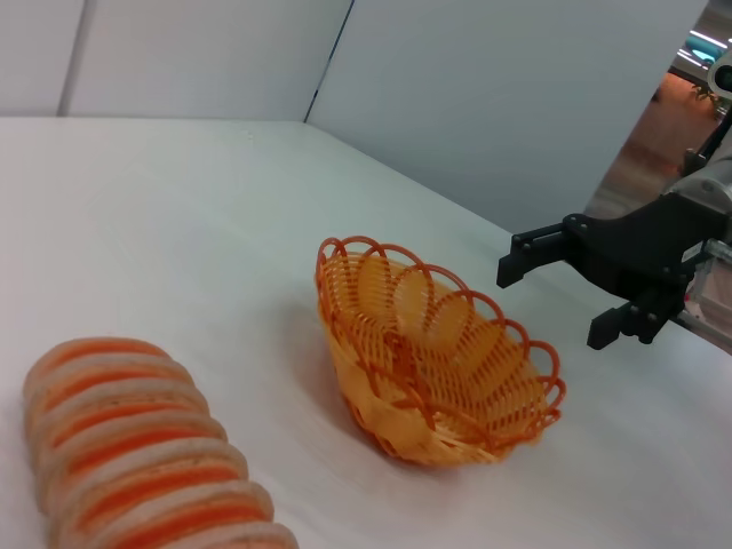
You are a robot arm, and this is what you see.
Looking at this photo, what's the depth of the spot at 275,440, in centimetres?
roughly 29.8 cm
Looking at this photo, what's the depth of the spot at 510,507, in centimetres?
roughly 32.6 cm
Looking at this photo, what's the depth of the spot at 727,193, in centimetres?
roughly 42.1 cm
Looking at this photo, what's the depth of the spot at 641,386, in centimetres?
roughly 54.1 cm
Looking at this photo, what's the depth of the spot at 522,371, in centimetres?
roughly 37.2 cm
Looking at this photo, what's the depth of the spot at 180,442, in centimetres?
roughly 21.1 cm
